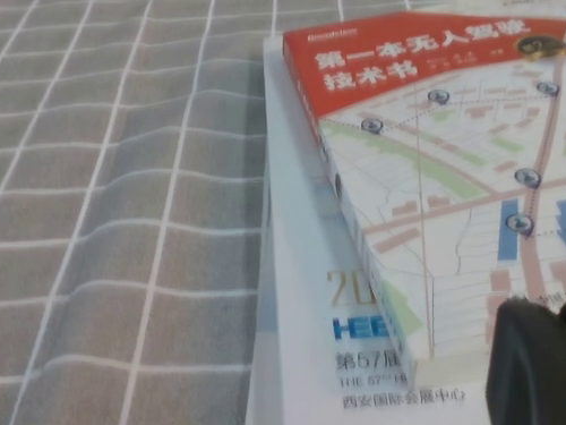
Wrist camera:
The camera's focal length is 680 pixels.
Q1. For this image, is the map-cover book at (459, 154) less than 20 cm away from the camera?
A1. nope

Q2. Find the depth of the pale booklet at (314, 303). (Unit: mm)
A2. 269 mm

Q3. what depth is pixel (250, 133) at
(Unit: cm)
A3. 39.0 cm

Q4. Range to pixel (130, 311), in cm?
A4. 29.0 cm

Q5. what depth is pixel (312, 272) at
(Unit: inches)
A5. 11.1 in

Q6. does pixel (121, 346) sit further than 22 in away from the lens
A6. nope

